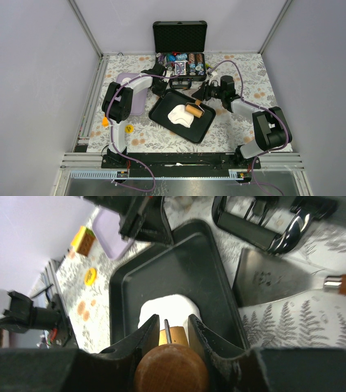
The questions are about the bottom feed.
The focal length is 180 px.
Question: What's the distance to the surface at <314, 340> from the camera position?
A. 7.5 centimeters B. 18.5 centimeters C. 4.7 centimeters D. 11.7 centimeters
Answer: B.

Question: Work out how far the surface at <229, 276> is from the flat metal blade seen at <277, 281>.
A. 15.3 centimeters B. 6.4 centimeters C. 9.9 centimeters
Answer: B.

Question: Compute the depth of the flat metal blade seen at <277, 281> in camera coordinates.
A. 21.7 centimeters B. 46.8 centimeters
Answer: A.

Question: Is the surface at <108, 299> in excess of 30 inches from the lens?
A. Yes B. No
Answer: B.

